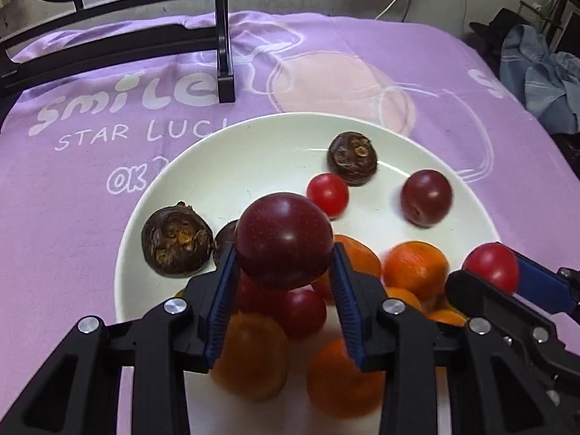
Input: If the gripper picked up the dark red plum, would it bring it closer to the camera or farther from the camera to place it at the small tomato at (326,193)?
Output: farther
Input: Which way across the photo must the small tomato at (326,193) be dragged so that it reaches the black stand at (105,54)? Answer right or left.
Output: left
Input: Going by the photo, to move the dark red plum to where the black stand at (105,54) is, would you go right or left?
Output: left
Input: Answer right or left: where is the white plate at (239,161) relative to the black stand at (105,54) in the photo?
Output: right
